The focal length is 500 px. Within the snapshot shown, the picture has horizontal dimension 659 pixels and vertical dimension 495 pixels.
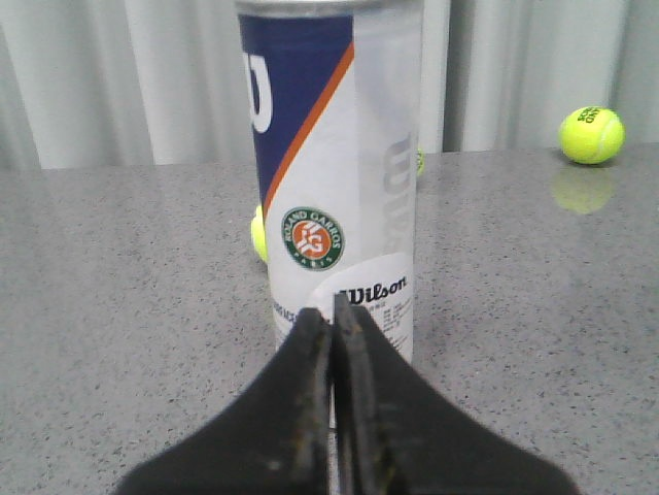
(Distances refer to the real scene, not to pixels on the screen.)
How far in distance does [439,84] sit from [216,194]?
29.9 cm

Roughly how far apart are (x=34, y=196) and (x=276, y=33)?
19.87 inches

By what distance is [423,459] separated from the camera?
2.40 inches

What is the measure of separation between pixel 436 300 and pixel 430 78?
0.348m

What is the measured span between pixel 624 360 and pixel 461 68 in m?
0.433

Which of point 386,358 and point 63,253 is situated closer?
point 386,358

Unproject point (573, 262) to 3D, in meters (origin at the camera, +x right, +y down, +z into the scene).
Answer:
(0.192, 0.030, 0.401)

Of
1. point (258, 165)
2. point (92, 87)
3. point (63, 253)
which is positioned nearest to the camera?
point (258, 165)

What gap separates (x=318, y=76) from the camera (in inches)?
7.05

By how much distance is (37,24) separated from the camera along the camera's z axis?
1.877 ft

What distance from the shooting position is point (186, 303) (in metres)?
0.371

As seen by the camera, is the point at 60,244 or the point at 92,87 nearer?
the point at 60,244

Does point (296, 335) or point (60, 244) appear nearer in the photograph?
point (296, 335)

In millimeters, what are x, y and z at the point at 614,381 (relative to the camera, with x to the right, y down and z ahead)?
(160, 88, 288)

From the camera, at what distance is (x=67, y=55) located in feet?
1.962

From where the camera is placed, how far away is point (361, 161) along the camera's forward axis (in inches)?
7.67

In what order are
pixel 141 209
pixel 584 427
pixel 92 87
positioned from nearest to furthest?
1. pixel 584 427
2. pixel 141 209
3. pixel 92 87

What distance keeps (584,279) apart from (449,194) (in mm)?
181

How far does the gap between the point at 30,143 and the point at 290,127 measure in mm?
578

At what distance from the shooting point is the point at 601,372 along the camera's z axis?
0.964ft

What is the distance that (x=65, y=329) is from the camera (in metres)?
0.351

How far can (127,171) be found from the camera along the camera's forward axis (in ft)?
2.080

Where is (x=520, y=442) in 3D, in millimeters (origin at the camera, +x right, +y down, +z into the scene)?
(95, 108, 253)
